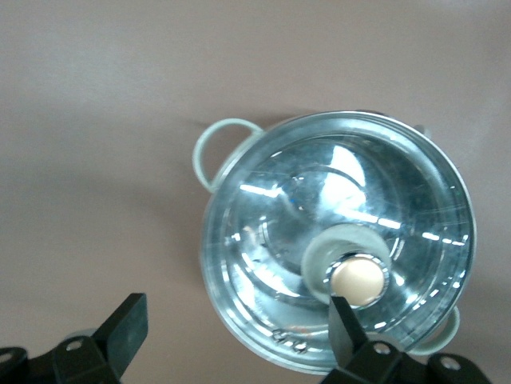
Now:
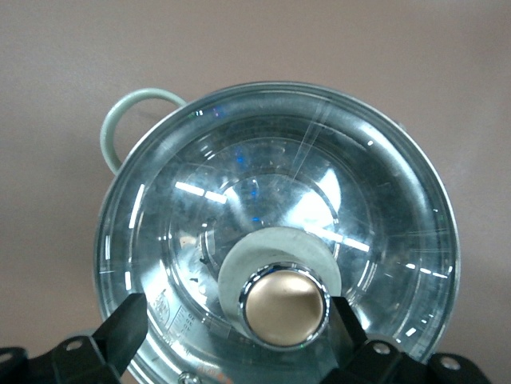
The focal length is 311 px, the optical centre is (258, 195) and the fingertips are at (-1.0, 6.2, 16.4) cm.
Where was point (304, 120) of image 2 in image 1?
[339, 133]
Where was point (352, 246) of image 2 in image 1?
[386, 225]
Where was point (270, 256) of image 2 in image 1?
[341, 245]
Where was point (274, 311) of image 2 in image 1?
[353, 284]
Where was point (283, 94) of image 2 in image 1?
[325, 119]
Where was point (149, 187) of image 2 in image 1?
[233, 197]
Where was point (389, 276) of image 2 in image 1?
[416, 247]
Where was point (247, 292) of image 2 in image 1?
[331, 272]
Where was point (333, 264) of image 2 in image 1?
[384, 247]
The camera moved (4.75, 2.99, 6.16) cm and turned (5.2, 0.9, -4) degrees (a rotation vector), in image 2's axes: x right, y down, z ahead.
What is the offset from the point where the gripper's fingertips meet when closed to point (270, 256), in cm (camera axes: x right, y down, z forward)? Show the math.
In image 1: (341, 245)
Lens distortion: small
With the camera's turn undone = (341, 245) rotated by (-5.2, -0.9, 4) degrees = (333, 280)
Disparity in x = 333 − 270 = 63 px
Pixels from centre = 333 − 258 = 75 px
Depth = (focal length × move right − pixels from centre × move ahead) ÷ disparity = (311 × 4.75 − 75 × 6.16) ÷ 63 = (1477.25 − 462) ÷ 63 = 1015.25 ÷ 63 = 16.1 cm
Right of the camera = (x − centre x) × depth ÷ focal length = (270 − 258) × 16.1 ÷ 311 = 0.6 cm
Down from the camera = (y − centre y) × depth ÷ focal length = (256 − 195) × 16.1 ÷ 311 = 3.2 cm
From the fingertips = (right, down, depth) − fingertips = (0.6, 3.2, 16.1) − (-1.0, 6.2, 16.4) = (1.6, -3.0, -0.3) cm
Between the fingers? no
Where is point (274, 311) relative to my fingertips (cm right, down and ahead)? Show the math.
In image 1: (353, 284)
Lens distortion: small
With the camera's turn undone = (353, 284) rotated by (-5.2, -0.9, 4) degrees = (343, 321)
Disparity in x = 343 − 274 = 69 px
Pixels from centre = 343 − 258 = 85 px
Depth = (focal length × move right − pixels from centre × move ahead) ÷ disparity = (311 × 4.75 − 85 × 6.16) ÷ 69 = (1477.25 − 523.6) ÷ 69 = 953.65 ÷ 69 = 13.8 cm
Right of the camera = (x − centre x) × depth ÷ focal length = (274 − 258) × 13.8 ÷ 311 = 0.7 cm
Down from the camera = (y − centre y) × depth ÷ focal length = (311 − 195) × 13.8 ÷ 311 = 5.1 cm
From the fingertips = (right, down, depth) − fingertips = (0.7, 5.1, 13.8) − (-1.0, 6.2, 16.4) = (1.7, -1.1, -2.6) cm
Between the fingers? maybe
